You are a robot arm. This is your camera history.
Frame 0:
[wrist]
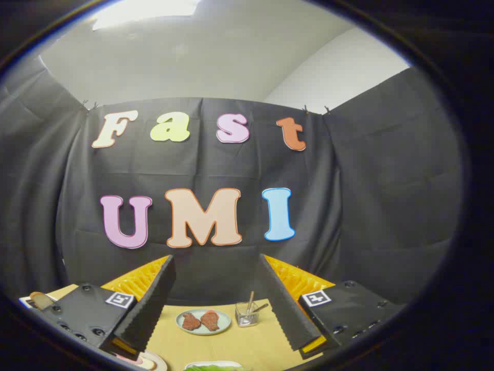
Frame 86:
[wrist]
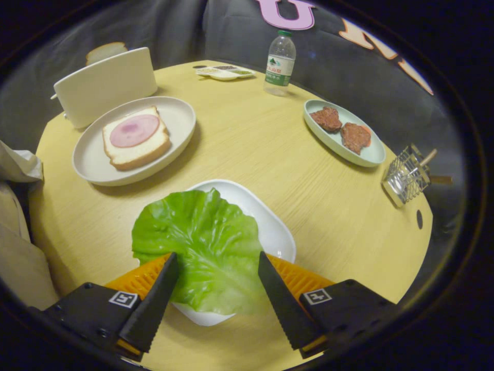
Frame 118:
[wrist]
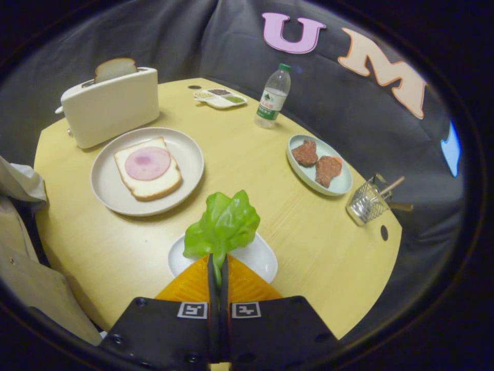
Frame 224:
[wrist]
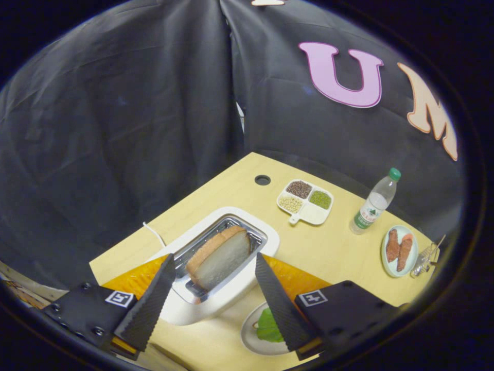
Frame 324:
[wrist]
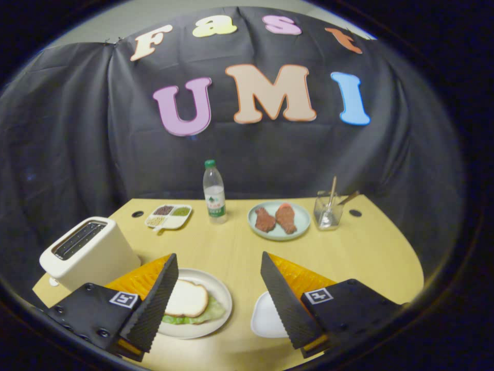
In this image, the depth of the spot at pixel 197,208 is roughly 25 inches.
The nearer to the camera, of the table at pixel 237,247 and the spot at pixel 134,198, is the table at pixel 237,247.
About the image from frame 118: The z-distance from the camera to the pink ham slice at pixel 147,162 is 10 inches.
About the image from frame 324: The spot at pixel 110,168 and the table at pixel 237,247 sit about 31 inches from each other.
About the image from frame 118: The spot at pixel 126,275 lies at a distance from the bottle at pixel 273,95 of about 20 inches.
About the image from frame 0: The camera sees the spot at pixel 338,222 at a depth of 34 inches.
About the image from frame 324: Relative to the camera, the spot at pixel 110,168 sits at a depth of 27 inches.
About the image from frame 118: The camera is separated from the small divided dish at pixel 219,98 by 19 inches.
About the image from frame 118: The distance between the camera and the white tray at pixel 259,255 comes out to 9 inches.
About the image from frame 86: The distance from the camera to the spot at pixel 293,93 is 16 inches.
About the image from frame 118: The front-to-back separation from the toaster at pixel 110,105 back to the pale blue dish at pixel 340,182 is 7 inches.
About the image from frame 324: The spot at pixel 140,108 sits 24 inches from the camera.
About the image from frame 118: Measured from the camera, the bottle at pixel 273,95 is 14 inches away.
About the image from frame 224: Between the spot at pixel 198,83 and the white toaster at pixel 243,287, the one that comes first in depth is the white toaster at pixel 243,287.
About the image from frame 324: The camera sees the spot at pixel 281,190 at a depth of 29 inches.
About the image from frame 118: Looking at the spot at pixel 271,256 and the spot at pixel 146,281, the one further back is the spot at pixel 271,256.
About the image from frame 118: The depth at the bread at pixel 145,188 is 9 inches.
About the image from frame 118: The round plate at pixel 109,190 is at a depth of 8 inches.
